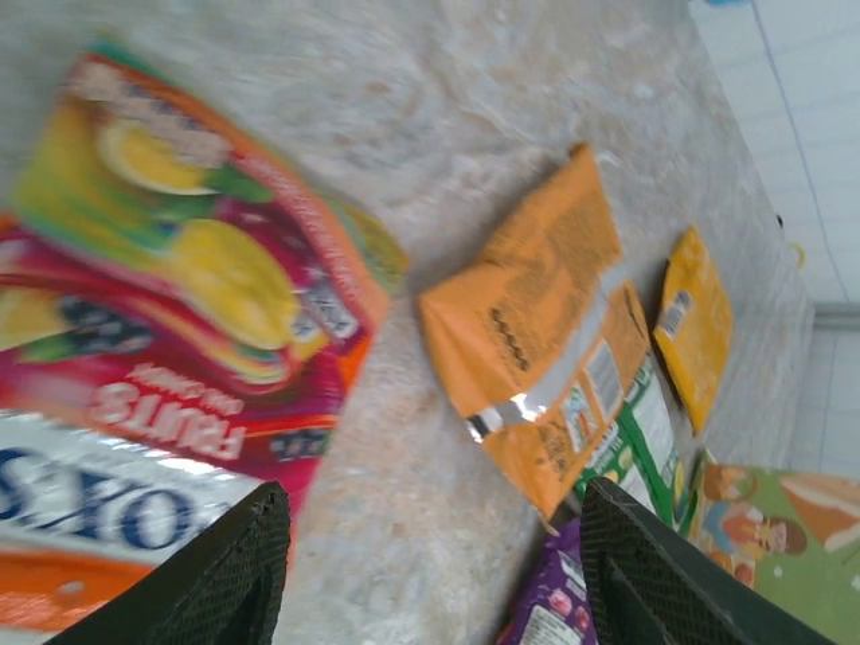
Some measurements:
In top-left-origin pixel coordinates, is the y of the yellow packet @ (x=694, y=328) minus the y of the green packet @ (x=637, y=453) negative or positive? Negative
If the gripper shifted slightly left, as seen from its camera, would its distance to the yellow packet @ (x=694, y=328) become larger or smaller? Larger
